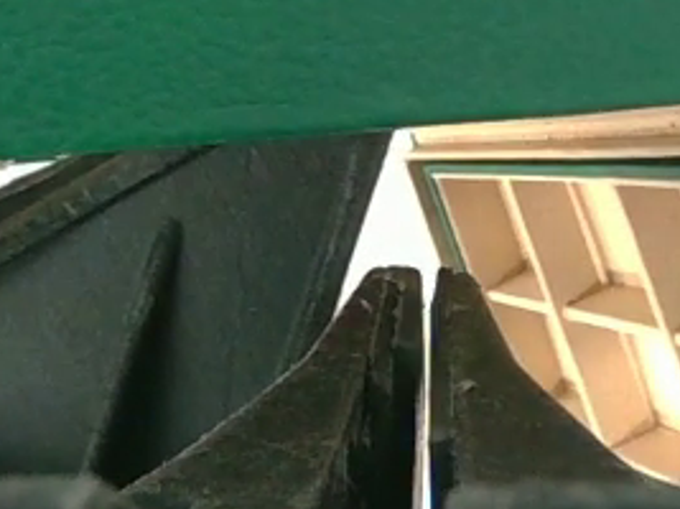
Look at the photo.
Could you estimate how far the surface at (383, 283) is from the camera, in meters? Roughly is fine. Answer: I'd estimate 0.14 meters.
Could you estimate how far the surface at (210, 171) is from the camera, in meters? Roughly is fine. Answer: I'd estimate 0.15 meters.
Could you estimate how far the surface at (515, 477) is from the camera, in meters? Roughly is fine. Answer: I'd estimate 0.08 meters.
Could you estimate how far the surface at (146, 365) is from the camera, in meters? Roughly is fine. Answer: I'd estimate 0.15 meters.
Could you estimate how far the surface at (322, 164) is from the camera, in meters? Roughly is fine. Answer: I'd estimate 0.15 meters.
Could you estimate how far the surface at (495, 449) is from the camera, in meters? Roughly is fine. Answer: I'd estimate 0.09 meters.
